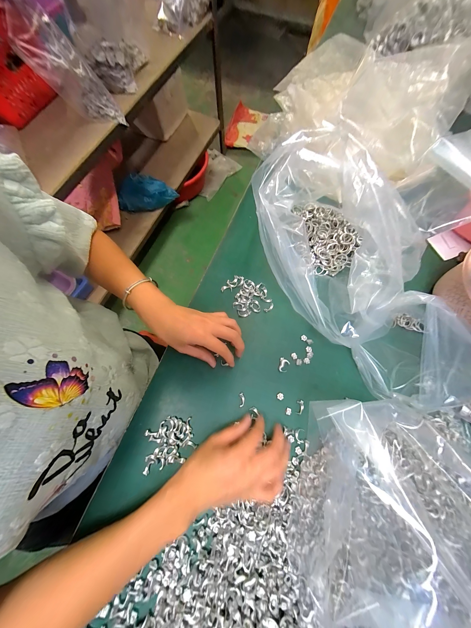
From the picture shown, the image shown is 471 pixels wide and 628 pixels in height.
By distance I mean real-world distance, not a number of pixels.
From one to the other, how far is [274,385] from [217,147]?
166.2cm

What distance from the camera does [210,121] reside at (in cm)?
119.2

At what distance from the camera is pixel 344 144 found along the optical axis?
0.656ft

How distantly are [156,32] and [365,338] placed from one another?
4.427ft

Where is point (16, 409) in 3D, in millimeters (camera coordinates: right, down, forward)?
(-157, 69, 143)

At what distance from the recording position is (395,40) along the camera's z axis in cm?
45.6

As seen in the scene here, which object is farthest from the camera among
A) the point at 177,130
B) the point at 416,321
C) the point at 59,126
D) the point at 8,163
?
the point at 177,130

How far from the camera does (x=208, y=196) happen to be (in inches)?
50.26

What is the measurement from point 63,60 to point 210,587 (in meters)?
1.133

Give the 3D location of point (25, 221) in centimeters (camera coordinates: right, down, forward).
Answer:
(-19.6, -8.6, 18.6)

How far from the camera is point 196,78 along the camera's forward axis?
1.565 meters

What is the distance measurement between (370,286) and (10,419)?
0.347m

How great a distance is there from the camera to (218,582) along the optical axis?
0.235 metres

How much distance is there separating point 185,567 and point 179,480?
12.8cm

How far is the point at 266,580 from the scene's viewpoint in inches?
9.37

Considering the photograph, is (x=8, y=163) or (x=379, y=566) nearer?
(x=8, y=163)

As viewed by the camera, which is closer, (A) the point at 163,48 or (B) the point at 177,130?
(A) the point at 163,48

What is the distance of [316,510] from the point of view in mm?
259

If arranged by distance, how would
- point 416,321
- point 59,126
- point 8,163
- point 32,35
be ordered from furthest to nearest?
point 59,126 > point 32,35 > point 416,321 > point 8,163

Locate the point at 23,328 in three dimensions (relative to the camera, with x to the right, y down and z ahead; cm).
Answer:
(-16.2, 1.1, 15.2)

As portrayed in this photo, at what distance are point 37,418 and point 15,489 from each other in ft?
0.155

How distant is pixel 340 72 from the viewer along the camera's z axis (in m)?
0.464

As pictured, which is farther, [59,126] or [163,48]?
[163,48]
